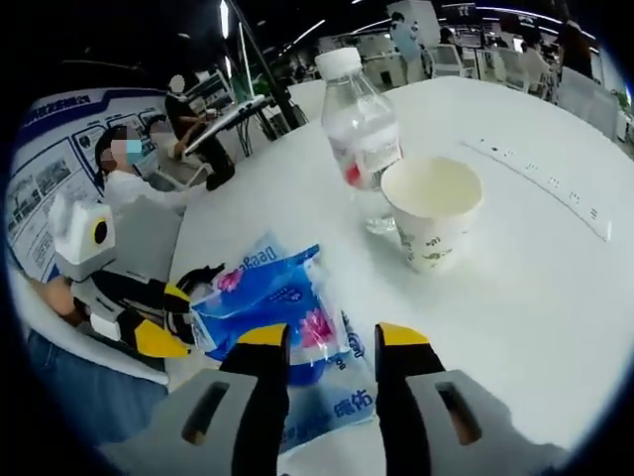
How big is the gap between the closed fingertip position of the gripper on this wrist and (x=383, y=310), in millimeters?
50

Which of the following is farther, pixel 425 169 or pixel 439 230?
pixel 425 169

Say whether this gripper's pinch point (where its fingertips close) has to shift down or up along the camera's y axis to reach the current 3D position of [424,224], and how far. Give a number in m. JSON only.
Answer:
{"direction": "up", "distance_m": 0.060}

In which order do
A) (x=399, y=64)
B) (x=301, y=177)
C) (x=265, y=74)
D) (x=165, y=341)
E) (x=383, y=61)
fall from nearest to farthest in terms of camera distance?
(x=165, y=341)
(x=301, y=177)
(x=265, y=74)
(x=399, y=64)
(x=383, y=61)

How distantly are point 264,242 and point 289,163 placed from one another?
24.2 cm

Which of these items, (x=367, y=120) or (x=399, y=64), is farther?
(x=399, y=64)

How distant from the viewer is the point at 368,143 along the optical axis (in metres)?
0.138

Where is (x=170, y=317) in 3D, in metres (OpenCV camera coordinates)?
(-0.233, 0.128, 0.226)

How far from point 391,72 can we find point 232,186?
14.136 ft

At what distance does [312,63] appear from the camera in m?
4.009

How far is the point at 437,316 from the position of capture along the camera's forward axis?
0.139m

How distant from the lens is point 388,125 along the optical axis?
0.135m

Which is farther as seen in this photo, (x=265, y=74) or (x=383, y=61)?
(x=383, y=61)

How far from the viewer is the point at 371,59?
329.2 centimetres

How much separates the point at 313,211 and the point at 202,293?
19.7 cm

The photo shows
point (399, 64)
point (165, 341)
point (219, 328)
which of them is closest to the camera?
point (165, 341)

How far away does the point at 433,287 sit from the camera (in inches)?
6.17

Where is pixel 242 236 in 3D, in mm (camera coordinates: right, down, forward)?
(-131, 7, 304)

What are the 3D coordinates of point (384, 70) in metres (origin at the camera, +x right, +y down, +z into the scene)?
(1.217, -3.415, 3.349)

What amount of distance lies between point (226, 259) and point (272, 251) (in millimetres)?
100

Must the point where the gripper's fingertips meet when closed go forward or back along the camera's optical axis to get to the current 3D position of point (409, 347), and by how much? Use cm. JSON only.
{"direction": "back", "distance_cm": 5.0}

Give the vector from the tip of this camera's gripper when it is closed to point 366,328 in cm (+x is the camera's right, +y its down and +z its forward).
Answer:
(2.0, 2.3, 2.8)

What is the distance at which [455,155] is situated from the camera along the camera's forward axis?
0.258m

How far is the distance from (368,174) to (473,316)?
0.467 ft

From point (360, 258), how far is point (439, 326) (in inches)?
3.98

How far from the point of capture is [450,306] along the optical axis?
0.140m

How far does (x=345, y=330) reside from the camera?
14.3 centimetres
